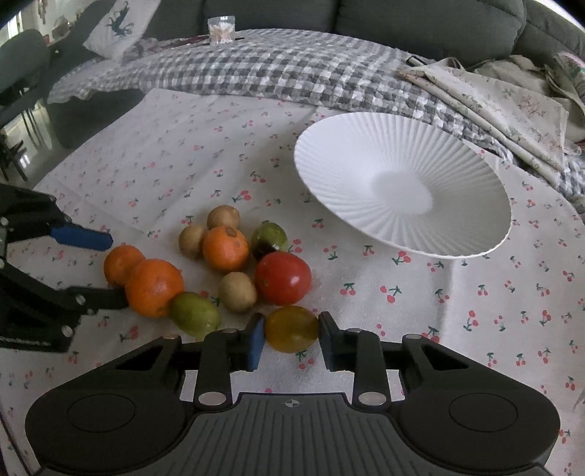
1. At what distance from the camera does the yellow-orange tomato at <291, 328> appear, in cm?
13.2 cm from the camera.
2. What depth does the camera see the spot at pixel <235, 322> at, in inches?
7.1 in.
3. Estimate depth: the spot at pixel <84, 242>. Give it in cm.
It's 18.1 cm away.
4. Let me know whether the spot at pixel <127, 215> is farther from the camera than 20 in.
nope
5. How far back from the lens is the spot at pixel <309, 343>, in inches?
5.3 in.
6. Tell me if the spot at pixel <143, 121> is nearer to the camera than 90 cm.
yep
